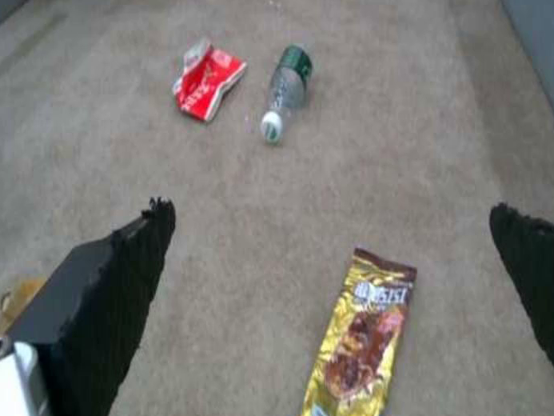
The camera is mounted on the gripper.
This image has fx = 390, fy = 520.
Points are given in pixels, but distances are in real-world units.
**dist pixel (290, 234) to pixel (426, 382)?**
approximately 21.3 centimeters

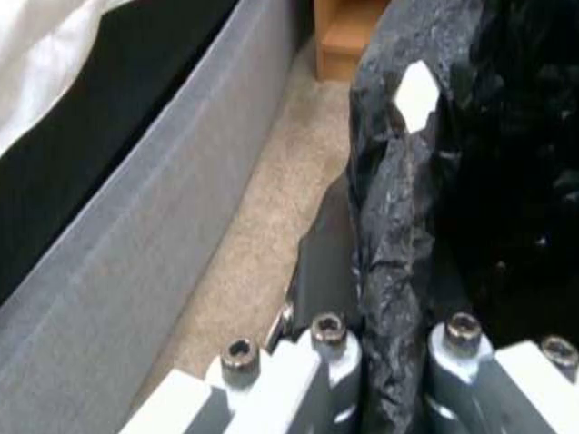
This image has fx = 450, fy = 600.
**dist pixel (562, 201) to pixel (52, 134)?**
approximately 44.0 centimeters

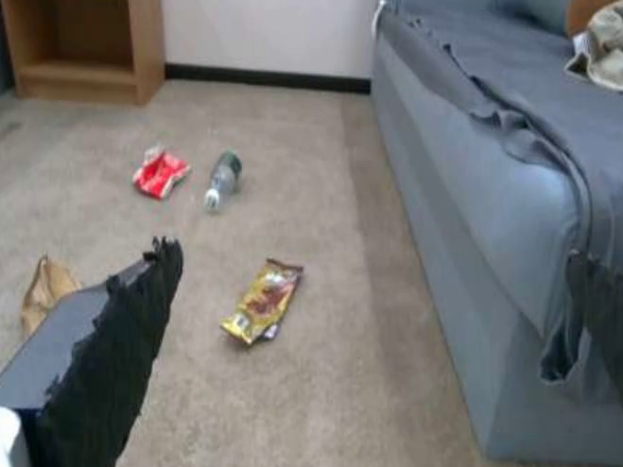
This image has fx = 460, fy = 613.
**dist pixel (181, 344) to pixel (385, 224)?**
approximately 52.4 centimeters

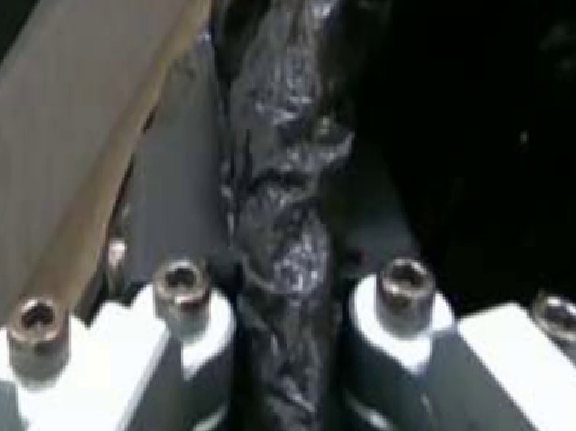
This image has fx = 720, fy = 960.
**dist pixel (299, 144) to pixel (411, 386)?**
approximately 2.8 centimeters

